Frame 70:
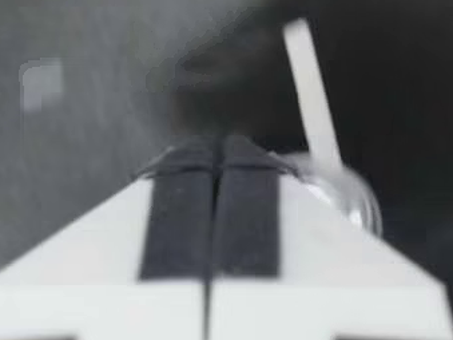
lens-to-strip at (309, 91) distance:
0.312 meters
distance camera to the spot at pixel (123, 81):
0.342 meters
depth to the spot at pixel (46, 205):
0.323 meters
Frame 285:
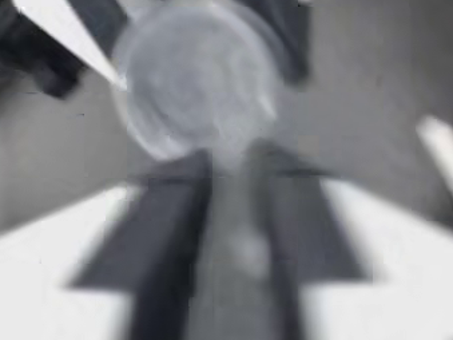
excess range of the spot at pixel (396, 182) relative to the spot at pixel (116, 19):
0.155 meters
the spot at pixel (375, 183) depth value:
0.364 meters
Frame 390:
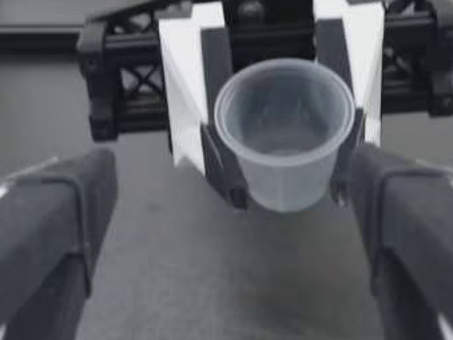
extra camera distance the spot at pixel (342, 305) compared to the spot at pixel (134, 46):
0.155 meters
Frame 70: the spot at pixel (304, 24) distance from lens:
0.329 meters
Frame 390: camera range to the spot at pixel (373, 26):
0.317 meters
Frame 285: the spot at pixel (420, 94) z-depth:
0.368 meters
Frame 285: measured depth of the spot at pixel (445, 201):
0.335 meters
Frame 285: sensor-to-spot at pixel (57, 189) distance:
0.547 meters
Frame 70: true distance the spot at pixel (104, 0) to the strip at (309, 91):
0.110 meters
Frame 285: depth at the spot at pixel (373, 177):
0.366 meters
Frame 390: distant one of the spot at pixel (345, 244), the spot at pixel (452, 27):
the spot at pixel (345, 244)
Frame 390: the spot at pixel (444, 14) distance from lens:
0.330 meters
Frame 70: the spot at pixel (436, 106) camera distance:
0.295 meters
